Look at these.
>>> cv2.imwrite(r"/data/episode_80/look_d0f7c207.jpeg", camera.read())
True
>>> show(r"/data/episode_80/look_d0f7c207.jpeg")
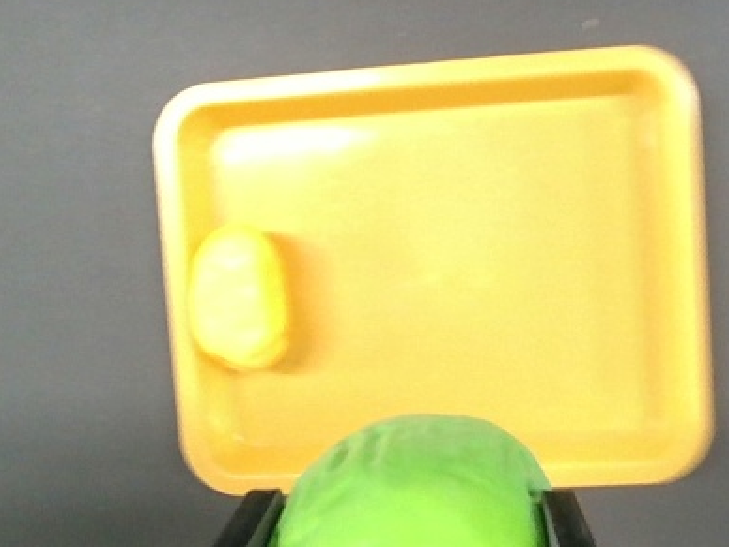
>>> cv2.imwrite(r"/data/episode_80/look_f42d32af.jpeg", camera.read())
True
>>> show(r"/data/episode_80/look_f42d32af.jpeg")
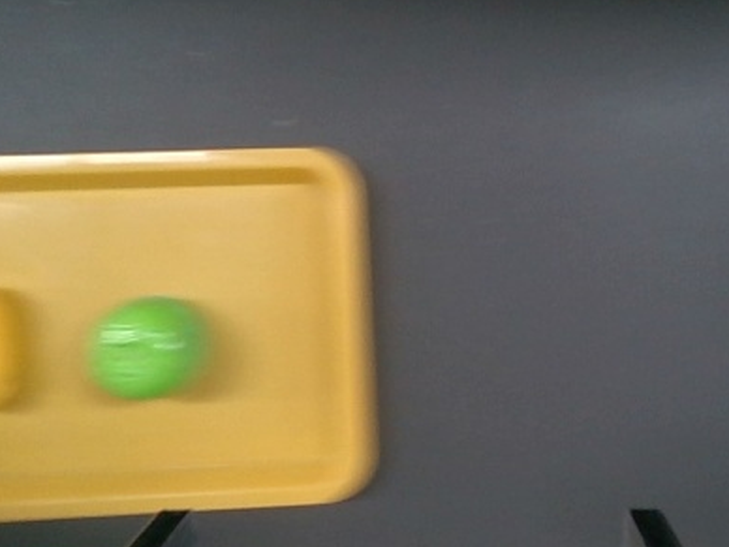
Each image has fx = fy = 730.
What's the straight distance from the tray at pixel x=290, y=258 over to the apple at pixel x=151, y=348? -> 12.0 cm
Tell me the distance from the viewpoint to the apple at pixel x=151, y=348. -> 53.0 cm
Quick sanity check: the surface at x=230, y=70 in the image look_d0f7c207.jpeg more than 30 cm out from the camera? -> yep
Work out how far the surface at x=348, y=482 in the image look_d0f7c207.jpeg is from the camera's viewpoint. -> 13.4 cm
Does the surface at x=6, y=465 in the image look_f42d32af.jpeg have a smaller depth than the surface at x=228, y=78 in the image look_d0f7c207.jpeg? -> nope
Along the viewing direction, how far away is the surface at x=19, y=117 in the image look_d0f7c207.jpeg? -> 51.4 cm
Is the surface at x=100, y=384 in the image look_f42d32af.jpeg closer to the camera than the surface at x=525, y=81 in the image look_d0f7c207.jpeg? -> nope
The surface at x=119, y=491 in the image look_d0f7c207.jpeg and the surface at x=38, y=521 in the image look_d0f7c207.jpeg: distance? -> 6.5 cm
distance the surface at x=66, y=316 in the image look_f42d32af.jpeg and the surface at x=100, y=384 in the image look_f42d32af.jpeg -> 5.7 cm
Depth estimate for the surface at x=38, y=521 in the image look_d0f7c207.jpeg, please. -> 53.1 cm
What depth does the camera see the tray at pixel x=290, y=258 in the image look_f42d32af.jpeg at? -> 56.9 cm
